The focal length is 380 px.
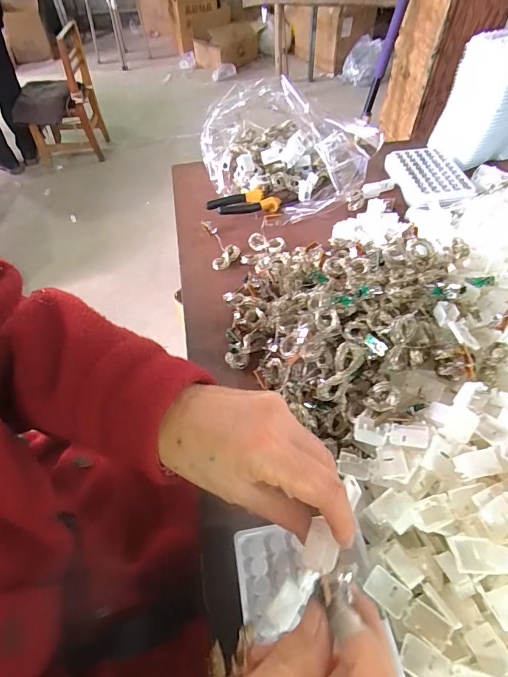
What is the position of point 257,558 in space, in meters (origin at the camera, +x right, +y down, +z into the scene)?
(0.003, 0.162, 0.282)

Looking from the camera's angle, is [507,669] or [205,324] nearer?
[507,669]

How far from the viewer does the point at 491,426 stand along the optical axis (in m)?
0.297

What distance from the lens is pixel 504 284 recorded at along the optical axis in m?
0.390

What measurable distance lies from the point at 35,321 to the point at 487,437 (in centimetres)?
33.6

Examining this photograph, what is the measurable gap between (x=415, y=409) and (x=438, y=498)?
0.077 meters

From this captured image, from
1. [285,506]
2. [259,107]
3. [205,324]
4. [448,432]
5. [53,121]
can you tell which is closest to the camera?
[285,506]

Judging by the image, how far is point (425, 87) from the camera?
1.112 meters

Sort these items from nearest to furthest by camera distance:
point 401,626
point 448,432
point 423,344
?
point 401,626, point 448,432, point 423,344

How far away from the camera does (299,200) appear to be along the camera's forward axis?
0.573 m

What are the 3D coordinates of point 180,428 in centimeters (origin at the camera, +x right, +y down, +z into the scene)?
(-4.2, 5.0, 21.6)

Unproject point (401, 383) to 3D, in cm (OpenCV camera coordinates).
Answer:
(13.3, 4.1, 34.7)

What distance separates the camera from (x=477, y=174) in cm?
60.4

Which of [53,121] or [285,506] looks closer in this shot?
[285,506]

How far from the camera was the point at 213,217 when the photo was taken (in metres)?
0.548

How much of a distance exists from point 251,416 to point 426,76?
1282 millimetres

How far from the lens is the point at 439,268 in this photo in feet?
1.301

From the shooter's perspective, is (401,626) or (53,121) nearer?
(401,626)

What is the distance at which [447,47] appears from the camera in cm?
103.2

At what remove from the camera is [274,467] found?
7.58 inches

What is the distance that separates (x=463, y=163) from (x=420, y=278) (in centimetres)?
37.3

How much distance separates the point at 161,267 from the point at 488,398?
4.412 ft

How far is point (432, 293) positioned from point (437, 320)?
26 millimetres
